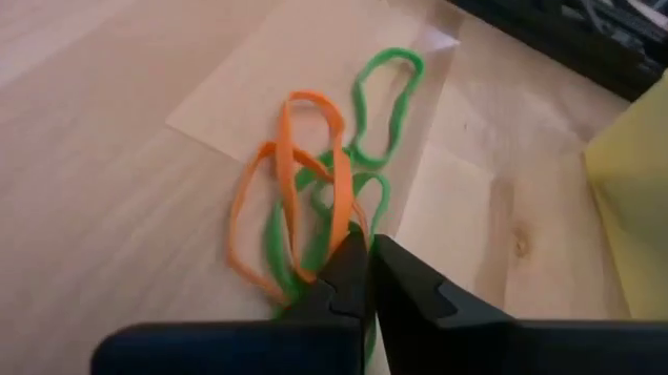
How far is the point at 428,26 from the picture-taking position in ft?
0.680

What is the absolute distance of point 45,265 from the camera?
0.295 ft

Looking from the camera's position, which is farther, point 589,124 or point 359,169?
point 589,124

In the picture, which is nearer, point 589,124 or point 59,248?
point 59,248

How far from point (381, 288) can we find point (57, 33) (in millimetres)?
147

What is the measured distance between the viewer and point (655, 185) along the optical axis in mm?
140

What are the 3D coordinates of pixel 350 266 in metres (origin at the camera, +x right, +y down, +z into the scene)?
(0.004, 0.019, 0.081)

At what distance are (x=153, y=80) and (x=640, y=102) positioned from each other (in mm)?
210

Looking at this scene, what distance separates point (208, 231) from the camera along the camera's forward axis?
0.107 meters

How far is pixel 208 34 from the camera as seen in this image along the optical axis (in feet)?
0.489

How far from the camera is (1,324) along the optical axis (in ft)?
0.267

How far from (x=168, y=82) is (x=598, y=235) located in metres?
0.200

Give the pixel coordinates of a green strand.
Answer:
[384,199]

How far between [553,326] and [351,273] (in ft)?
0.150

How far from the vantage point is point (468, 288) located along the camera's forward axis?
0.125 metres

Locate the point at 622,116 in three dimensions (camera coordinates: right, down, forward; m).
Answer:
(0.141, -0.035, 0.164)

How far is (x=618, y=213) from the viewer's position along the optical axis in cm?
15.5
